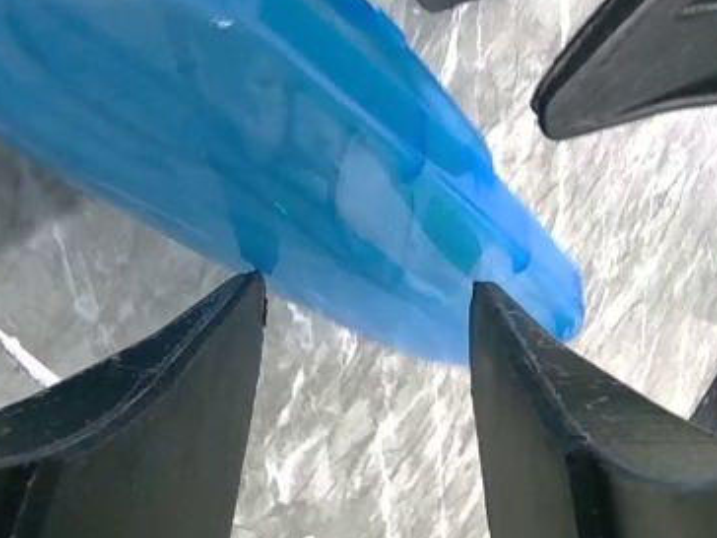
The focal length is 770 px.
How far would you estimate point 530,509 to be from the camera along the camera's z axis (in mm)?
86

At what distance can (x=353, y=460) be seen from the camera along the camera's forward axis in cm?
26.7

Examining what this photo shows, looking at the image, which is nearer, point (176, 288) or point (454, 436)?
point (176, 288)

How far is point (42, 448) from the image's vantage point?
0.07 metres

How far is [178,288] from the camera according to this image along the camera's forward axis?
0.635ft

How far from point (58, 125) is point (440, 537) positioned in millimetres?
257

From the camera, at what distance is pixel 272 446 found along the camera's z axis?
237 millimetres

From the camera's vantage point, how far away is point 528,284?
16.7 centimetres

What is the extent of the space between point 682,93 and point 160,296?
12.9cm

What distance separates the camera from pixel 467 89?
0.24m

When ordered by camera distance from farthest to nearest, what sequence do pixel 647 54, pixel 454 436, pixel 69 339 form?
pixel 454 436 → pixel 69 339 → pixel 647 54

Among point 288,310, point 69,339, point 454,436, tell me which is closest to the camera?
point 69,339

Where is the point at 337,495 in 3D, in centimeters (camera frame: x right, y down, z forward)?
(-0.7, 7.6, 26.8)

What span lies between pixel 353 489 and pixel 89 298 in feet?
0.43

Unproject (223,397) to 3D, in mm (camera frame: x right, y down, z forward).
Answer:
(-20, 19, 120)

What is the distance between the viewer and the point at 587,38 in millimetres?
148

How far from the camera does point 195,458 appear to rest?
0.346 ft

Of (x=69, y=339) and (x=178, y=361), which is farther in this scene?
(x=69, y=339)

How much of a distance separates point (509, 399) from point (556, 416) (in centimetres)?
1.9

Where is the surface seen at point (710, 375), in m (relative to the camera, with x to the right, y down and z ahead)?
(0.231, 0.070, 0.501)

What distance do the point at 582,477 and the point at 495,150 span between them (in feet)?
0.68

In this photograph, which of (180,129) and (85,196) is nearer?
(180,129)
